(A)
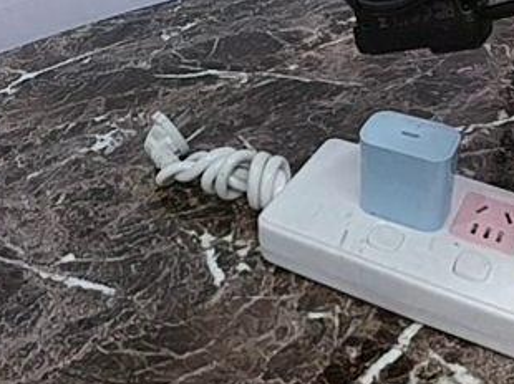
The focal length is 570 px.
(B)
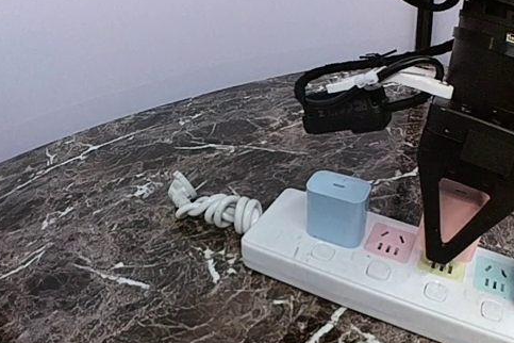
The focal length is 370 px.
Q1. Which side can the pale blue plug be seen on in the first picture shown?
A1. Right

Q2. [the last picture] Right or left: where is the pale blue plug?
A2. Right

